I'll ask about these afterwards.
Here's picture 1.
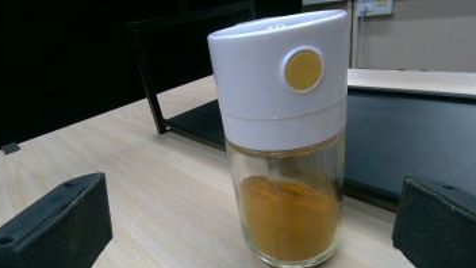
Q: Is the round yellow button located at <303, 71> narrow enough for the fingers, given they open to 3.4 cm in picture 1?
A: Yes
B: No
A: A
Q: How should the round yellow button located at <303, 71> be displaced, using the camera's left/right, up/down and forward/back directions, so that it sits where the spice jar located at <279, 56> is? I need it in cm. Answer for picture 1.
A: 1.0 cm left; 0.5 cm up; 0.3 cm back
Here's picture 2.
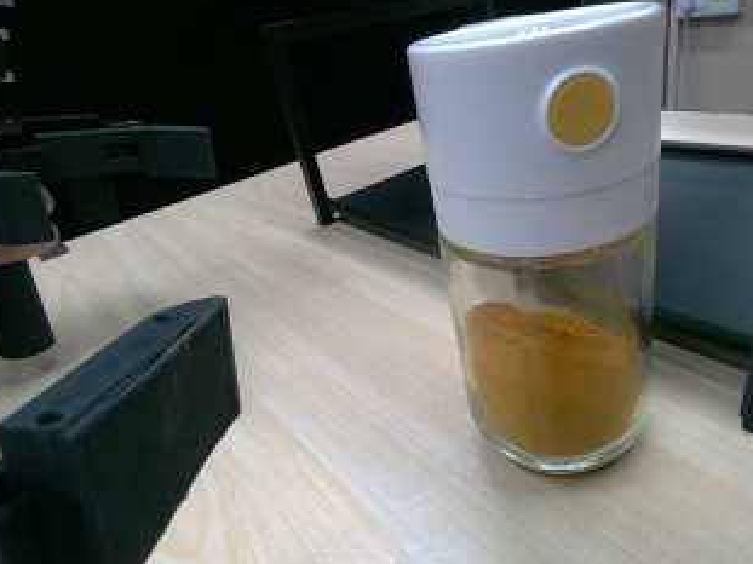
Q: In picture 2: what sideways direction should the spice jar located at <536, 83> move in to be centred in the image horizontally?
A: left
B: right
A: A
